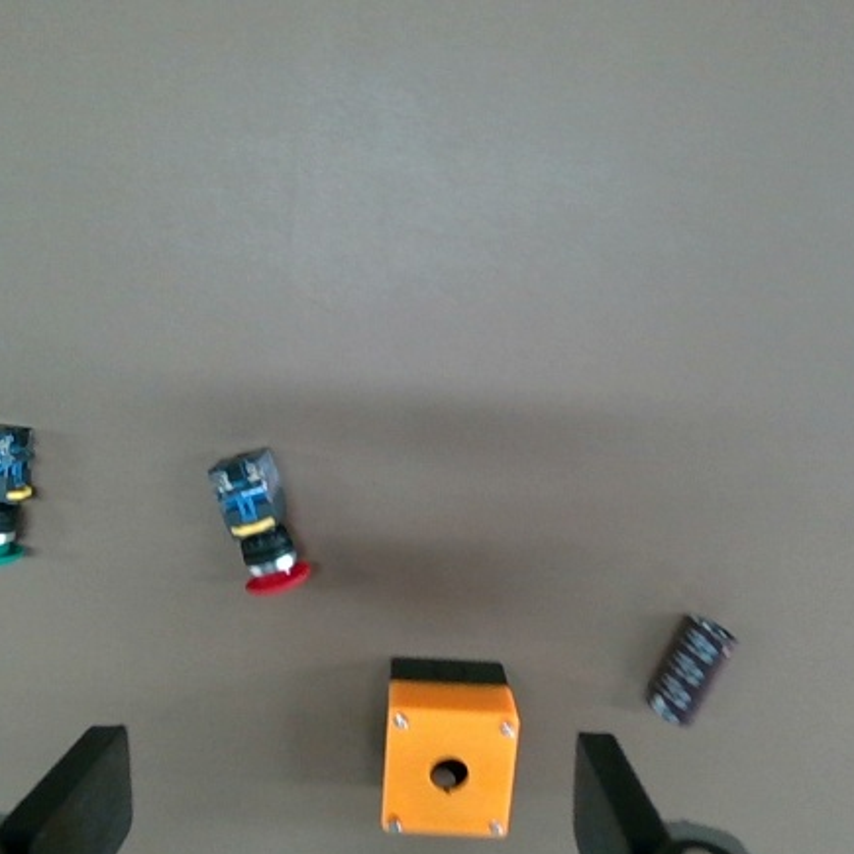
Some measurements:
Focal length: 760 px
### Align with the orange box at 450,776: left or right?
Right

### What is the forward (approach-axis) distance from the jaw tips to the orange box at 450,776?
Approx. 25.4 centimetres

